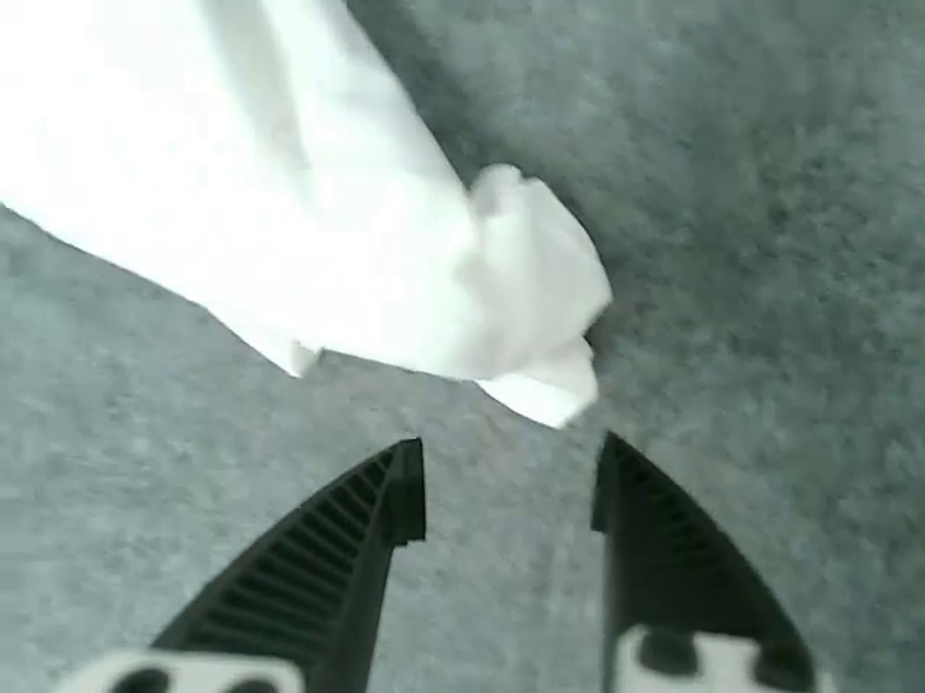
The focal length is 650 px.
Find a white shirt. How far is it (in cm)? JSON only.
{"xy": [305, 217], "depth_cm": 15.8}
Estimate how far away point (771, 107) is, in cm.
19.1
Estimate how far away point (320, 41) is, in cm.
15.7
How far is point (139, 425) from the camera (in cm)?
21.6
